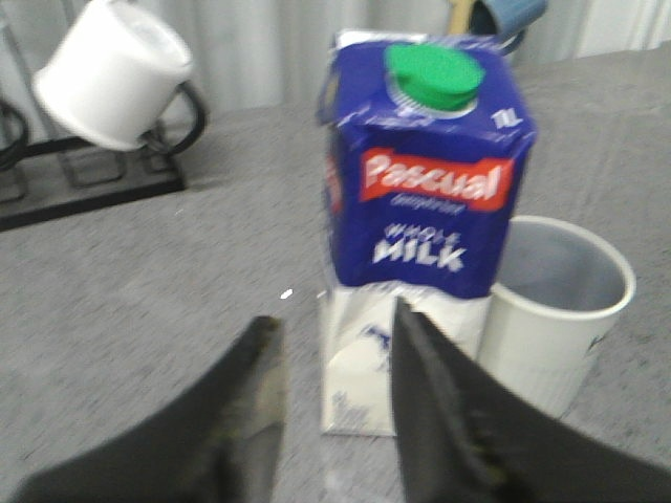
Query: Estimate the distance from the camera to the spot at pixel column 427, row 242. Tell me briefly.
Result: 20.0 centimetres, roughly.
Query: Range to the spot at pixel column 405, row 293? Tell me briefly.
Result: It's about 21.6 centimetres away.
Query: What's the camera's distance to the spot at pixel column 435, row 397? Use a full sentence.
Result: The spot at pixel column 435, row 397 sits about 7.7 centimetres away.
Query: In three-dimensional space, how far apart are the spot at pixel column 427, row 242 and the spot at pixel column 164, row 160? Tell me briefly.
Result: The distance is about 36.3 centimetres.
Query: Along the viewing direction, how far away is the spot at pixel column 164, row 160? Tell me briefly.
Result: About 49.5 centimetres.
